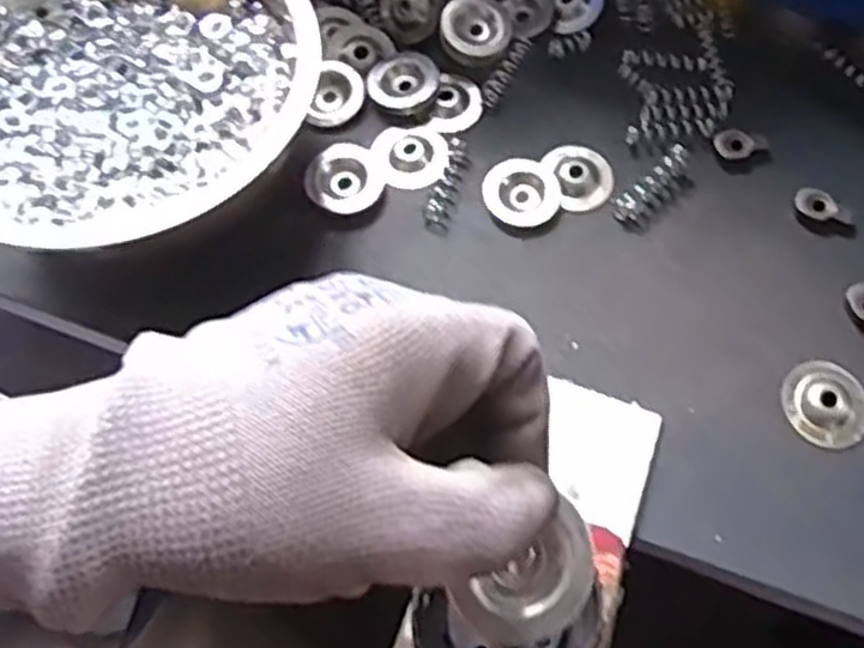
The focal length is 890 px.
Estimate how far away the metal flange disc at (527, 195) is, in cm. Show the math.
Opposite edges: (481, 195), (562, 195)
True size ≈ 4.3 cm
Size in the image = 562 - 481 = 81 px
Distance = focal length × true size / size in the image = 890 × 4.3 / 81 = 47.2 cm
